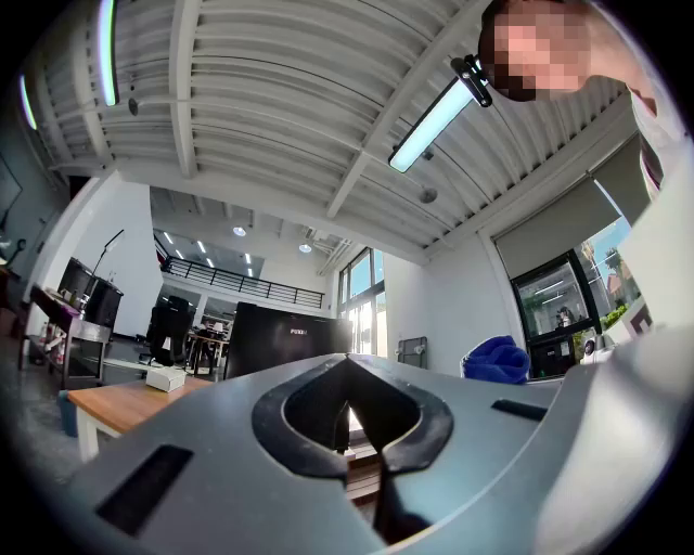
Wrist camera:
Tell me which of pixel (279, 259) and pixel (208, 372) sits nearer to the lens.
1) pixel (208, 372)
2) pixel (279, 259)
1
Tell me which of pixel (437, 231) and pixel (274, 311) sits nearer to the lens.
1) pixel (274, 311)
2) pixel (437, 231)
1
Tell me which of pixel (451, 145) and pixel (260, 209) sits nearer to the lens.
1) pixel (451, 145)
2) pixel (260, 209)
1
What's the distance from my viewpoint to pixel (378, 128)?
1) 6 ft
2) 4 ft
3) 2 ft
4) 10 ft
2
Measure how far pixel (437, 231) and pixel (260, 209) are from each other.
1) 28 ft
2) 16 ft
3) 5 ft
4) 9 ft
4
